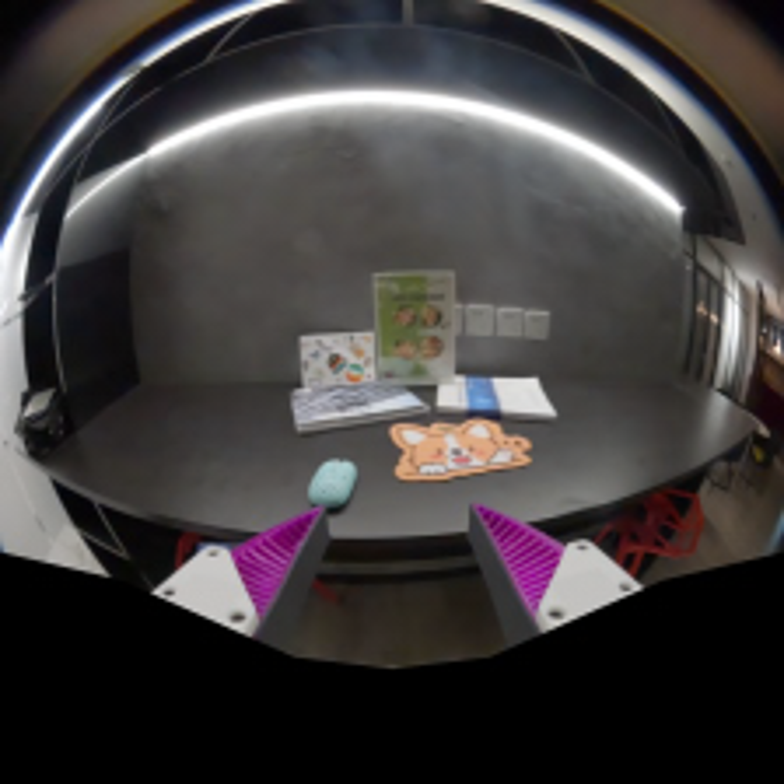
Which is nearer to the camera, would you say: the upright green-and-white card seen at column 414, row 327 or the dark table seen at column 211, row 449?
dark table
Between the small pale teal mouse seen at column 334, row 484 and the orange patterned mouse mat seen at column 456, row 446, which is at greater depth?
orange patterned mouse mat
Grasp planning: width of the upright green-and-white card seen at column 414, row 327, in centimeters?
20.8
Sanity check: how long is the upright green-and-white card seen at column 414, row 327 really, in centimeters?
30.8
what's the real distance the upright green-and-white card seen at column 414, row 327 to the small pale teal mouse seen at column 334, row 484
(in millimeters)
514
